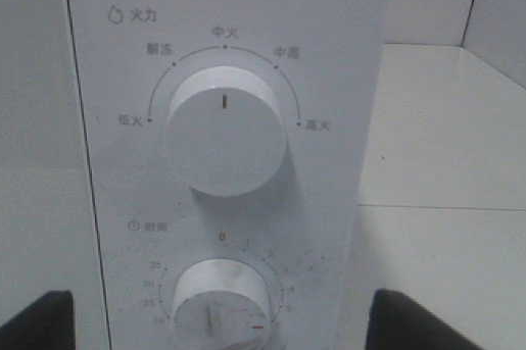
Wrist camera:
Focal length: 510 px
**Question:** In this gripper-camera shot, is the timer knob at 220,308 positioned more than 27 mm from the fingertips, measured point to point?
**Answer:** Yes

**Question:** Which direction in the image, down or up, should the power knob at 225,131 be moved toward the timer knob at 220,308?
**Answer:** Down

